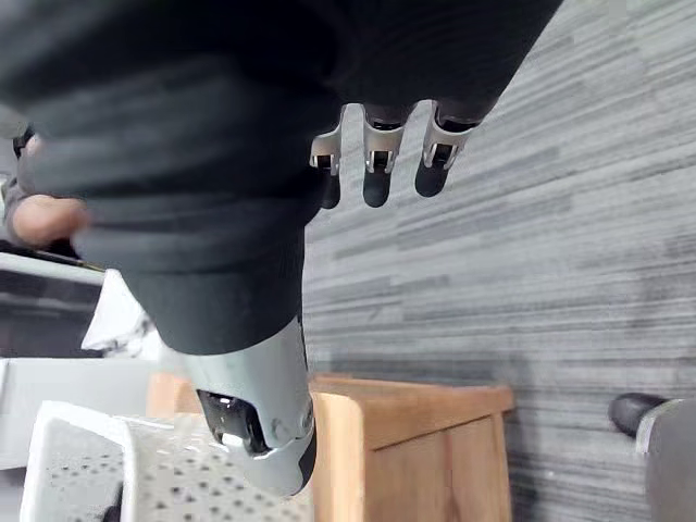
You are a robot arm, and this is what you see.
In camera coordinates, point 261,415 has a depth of 76 millimeters.
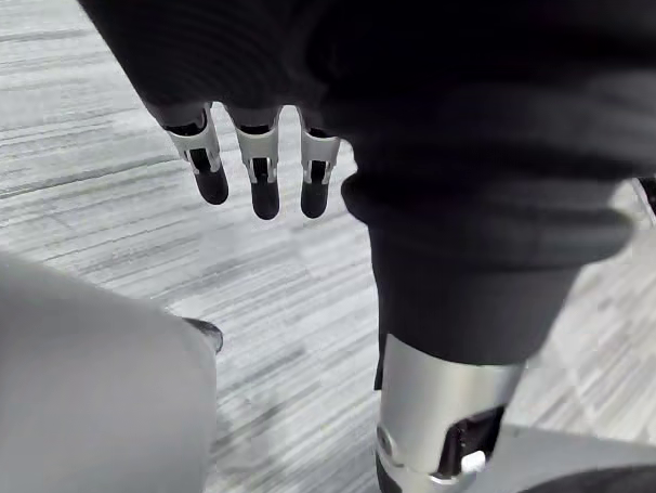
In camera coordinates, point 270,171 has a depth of 177 millimeters.
